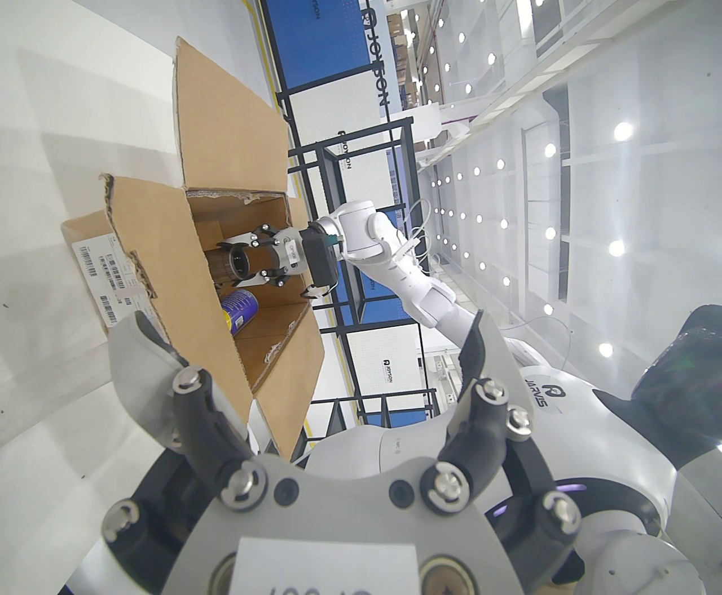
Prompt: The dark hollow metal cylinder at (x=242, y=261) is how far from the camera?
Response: 1.3 feet.

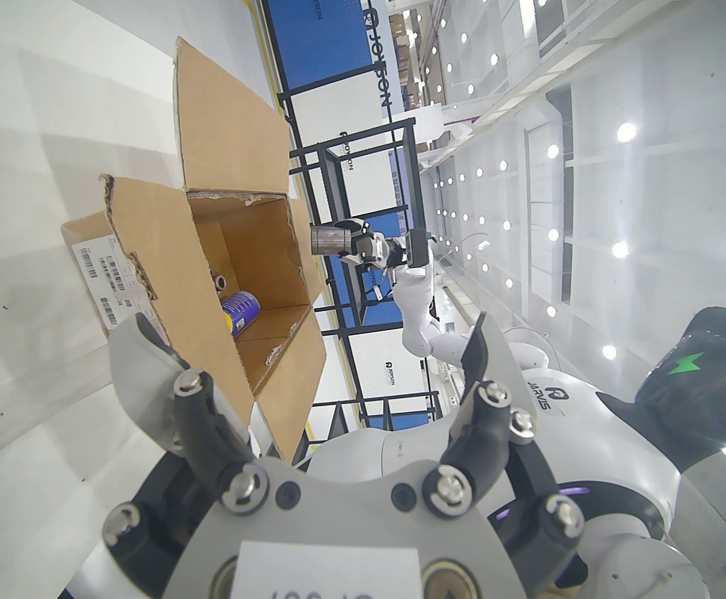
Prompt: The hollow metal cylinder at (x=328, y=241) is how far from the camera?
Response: 1.7 feet.

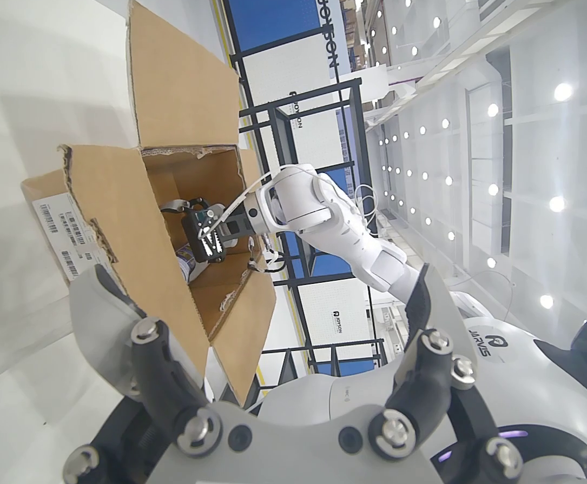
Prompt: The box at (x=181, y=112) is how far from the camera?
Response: 1.0 feet.

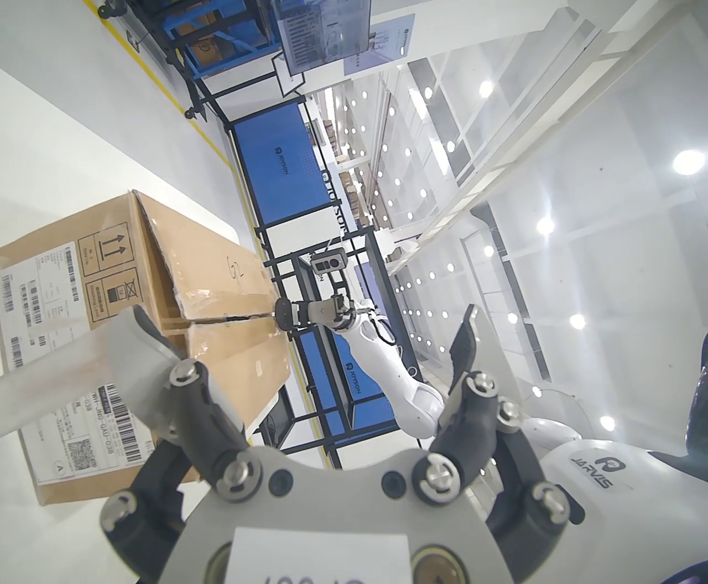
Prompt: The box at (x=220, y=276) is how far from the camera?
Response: 1.0 feet.

